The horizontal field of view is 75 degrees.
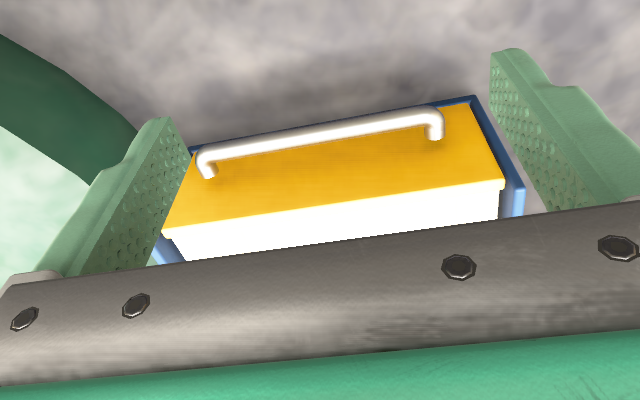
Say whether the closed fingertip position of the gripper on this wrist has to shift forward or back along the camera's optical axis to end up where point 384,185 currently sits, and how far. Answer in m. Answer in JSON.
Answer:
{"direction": "forward", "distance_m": 0.084}

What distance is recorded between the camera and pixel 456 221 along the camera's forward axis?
1.139ft

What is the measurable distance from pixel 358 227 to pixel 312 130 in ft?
0.446

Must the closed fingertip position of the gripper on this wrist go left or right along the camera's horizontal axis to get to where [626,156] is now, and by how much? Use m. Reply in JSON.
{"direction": "right", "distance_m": 0.060}

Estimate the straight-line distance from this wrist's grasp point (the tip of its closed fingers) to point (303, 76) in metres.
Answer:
0.137

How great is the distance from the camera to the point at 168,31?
25.9 cm

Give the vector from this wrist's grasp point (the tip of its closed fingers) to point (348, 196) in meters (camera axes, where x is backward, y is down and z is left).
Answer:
(-0.084, 0.030, -0.014)

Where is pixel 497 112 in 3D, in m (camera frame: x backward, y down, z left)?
(-0.136, -0.028, -0.058)

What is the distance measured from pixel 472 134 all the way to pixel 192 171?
18.4cm

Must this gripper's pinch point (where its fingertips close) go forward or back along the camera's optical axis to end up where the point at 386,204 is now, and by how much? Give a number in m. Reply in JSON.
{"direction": "forward", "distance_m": 0.080}

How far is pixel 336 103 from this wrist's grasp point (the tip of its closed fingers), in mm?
145

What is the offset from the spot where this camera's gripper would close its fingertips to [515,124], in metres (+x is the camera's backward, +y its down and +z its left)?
(0.031, 0.010, -0.053)

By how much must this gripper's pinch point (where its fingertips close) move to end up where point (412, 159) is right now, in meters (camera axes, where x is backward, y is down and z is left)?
(-0.096, 0.008, -0.052)

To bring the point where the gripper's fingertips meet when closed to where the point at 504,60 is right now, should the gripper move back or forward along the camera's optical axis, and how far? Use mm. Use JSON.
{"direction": "back", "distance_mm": 22}

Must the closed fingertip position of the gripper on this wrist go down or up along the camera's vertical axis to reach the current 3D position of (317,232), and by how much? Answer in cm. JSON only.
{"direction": "down", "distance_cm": 6.0}

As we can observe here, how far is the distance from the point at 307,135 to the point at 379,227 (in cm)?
14.1

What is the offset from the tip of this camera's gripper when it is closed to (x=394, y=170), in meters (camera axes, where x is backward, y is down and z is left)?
(-0.092, 0.015, -0.041)

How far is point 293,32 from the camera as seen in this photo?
0.846 feet

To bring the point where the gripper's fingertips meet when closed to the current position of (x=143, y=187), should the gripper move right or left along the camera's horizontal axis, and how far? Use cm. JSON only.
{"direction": "left", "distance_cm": 5.6}

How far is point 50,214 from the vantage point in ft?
0.812
